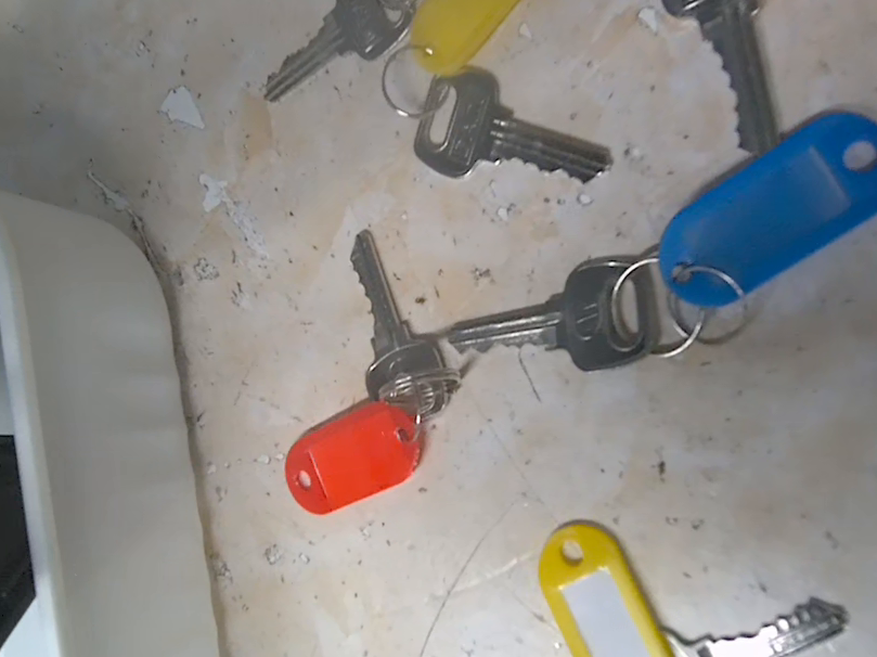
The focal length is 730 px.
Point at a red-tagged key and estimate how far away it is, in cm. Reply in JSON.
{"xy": [359, 452], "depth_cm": 20.3}
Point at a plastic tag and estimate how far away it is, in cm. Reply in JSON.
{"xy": [799, 194], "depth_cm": 14.8}
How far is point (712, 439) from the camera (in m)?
0.162
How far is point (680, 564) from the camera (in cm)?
16.7
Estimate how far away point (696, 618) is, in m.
0.166
